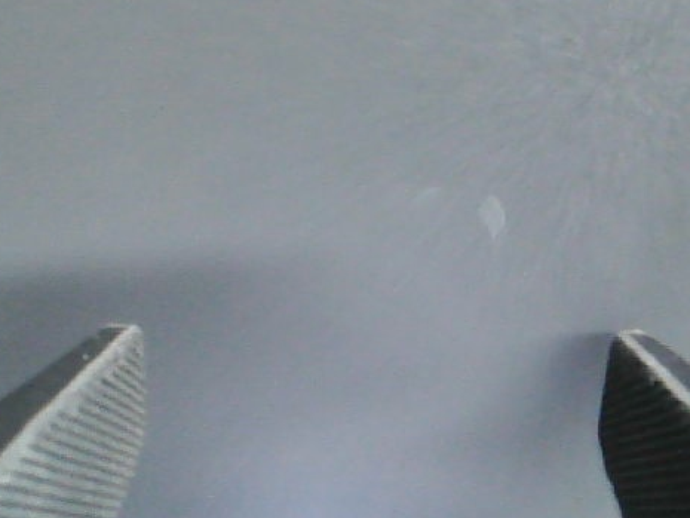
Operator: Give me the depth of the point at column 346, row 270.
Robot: 175 millimetres from the camera.
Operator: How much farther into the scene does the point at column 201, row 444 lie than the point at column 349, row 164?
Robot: Estimated 32 millimetres.
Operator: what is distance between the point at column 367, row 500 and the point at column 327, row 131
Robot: I get 100 millimetres.
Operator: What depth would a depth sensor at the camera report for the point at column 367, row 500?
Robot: It's roughly 201 millimetres from the lens.
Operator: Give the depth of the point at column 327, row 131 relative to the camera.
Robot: Estimated at 164 millimetres.
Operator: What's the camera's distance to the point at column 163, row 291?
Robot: It's roughly 183 millimetres from the lens.
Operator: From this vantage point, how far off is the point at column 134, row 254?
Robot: 179 millimetres from the camera.
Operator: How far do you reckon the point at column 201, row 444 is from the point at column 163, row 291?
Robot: About 43 millimetres.
